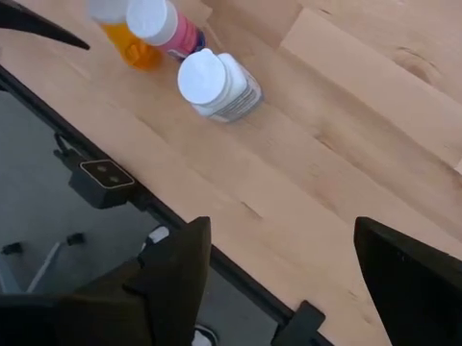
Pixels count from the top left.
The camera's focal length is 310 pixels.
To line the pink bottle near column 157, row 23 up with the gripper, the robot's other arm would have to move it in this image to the right.
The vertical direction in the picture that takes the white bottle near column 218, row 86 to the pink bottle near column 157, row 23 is up.
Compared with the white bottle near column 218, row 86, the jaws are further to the right in the image.
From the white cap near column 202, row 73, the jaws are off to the right as seen in the photo.
